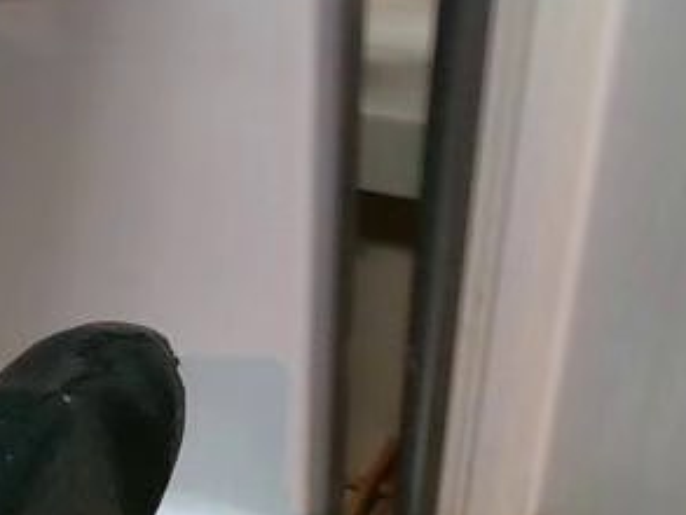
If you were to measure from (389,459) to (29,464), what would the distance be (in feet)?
0.878

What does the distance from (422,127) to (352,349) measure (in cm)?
7.6

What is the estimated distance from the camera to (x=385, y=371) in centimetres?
30.7

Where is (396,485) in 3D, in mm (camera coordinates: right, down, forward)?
(18, 77, 322)

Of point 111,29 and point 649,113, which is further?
point 111,29

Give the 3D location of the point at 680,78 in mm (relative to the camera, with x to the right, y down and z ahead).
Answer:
(82, -43, 228)

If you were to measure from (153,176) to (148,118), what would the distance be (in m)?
0.018

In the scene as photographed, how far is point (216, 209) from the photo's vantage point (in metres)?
0.285

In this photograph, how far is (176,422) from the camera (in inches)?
3.84

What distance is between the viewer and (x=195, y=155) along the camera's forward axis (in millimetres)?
280

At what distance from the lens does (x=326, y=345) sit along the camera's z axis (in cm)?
29.7

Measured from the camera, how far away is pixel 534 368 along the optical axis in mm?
282

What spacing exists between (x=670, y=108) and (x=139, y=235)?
161 millimetres

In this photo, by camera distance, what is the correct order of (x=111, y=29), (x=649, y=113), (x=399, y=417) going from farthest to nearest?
(x=399, y=417) > (x=111, y=29) > (x=649, y=113)

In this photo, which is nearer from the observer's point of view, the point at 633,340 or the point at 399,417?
the point at 633,340

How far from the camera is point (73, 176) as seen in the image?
298 mm

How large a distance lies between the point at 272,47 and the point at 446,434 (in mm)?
128

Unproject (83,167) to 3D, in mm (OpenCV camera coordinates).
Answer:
(-79, -27, 295)

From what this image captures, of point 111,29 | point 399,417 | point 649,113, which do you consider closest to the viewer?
point 649,113

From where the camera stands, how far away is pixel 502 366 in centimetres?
28.1

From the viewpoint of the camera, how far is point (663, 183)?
23.7 cm

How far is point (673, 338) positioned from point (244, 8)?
0.142 meters
